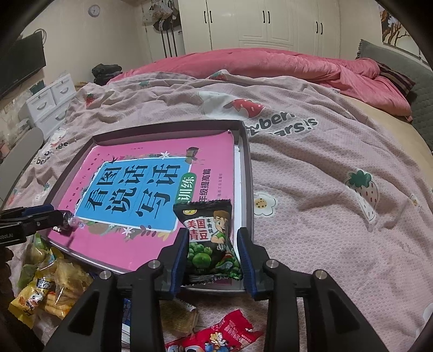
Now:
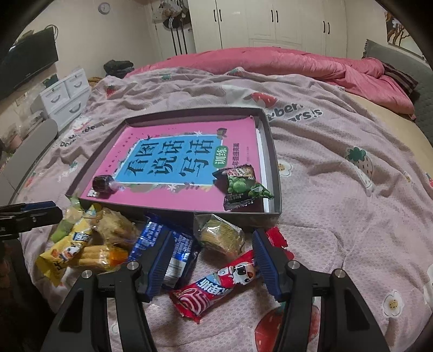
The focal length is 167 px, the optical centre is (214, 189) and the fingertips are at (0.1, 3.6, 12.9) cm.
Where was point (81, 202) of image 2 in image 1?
[42, 242]
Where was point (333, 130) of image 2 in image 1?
[330, 147]
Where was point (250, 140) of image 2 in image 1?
[225, 164]
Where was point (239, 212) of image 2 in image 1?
[197, 288]
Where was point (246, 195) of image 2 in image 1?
[208, 270]
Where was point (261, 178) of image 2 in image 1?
[233, 223]
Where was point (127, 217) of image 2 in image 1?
[81, 266]
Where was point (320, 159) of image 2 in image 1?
[314, 190]
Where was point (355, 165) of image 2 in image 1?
[357, 193]
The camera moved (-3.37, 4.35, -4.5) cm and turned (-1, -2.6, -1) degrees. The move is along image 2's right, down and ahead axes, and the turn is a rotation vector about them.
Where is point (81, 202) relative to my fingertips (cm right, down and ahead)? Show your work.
Match in image 1: (42, 242)
Lens distortion: too large to triangulate
Depth ≈ 17.5 cm
Right of the camera ≈ -18.4 cm
Down from the camera ≈ 1.9 cm
Offset = (right, down, depth) − fingertips = (-18.4, 1.9, 17.5) − (0.1, 3.6, 12.9) = (-18.5, -1.7, 4.6) cm
Between the fingers? no
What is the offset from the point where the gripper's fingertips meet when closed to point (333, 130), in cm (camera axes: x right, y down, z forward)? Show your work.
Match in image 1: (330, 147)
Lens distortion: too large to triangulate
Depth ≈ 22.5 cm
Right of the camera ≈ 20.9 cm
Down from the camera ≈ -10.4 cm
Offset = (right, down, depth) − fingertips = (20.9, -10.4, 22.5) − (0.1, 3.6, 12.9) = (20.8, -14.0, 9.6) cm
Between the fingers? no
